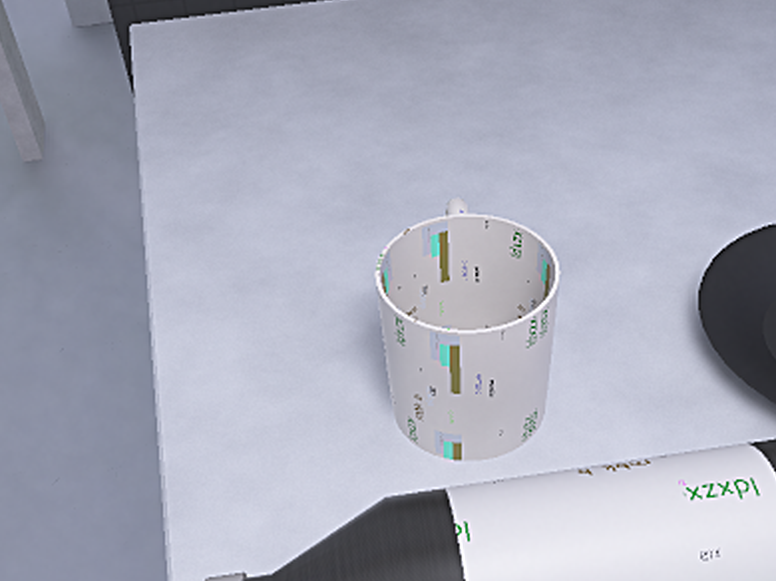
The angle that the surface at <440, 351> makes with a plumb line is 1 degree.
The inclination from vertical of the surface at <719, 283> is 66 degrees.
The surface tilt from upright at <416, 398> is 2 degrees.
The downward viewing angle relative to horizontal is 41 degrees.
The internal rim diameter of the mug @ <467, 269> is 3 inches.
